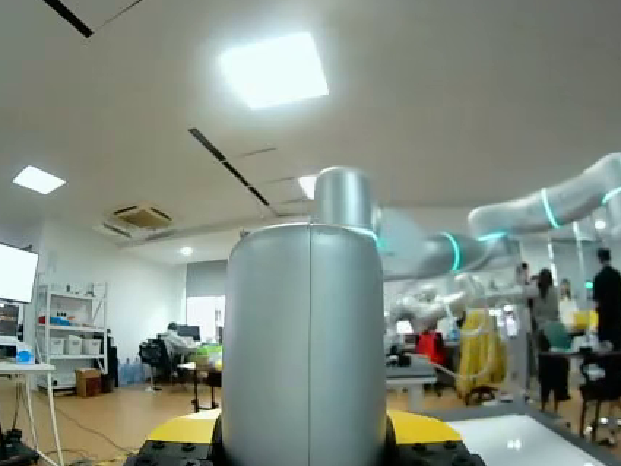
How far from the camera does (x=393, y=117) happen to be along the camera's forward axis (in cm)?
239.0

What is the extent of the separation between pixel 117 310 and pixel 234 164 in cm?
338.7

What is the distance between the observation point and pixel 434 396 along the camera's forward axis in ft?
11.723

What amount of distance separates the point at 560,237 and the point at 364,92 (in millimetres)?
3992

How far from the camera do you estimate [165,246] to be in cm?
486.6

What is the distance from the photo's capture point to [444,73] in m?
1.866

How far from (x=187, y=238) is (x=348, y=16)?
408.4cm

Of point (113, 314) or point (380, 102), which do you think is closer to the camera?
point (380, 102)

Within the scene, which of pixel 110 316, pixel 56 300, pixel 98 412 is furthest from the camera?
pixel 110 316

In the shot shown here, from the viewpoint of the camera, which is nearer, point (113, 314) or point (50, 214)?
point (50, 214)

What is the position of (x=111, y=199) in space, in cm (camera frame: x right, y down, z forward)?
(-247.7, -51.6, 331.0)

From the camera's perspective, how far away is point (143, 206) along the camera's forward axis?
3.637m

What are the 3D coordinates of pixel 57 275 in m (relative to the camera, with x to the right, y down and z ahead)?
(-3.774, 0.453, 3.458)

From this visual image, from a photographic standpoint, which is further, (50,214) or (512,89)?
(50,214)

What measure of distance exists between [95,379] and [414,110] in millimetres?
4946

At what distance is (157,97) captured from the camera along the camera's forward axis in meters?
1.967

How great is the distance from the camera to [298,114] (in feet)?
7.770

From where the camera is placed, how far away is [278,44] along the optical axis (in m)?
1.620

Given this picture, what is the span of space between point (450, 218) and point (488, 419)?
4043mm

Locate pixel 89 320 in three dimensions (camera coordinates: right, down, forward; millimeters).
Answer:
(-3503, 1236, 3839)

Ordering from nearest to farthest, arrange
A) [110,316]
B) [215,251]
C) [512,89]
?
[512,89] < [110,316] < [215,251]

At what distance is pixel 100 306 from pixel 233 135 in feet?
11.923

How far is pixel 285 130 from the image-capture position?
2556 mm
